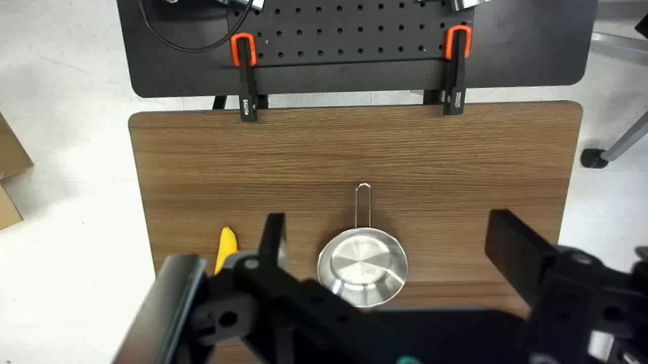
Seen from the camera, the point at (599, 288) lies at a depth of 100 mm.
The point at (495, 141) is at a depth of 517 mm.
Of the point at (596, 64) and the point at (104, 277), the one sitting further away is the point at (104, 277).
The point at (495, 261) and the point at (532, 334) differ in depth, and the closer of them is the point at (532, 334).
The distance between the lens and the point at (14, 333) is 1539 mm.
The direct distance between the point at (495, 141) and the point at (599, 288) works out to 456 mm.
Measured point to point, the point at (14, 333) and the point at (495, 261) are 2024 mm apart.
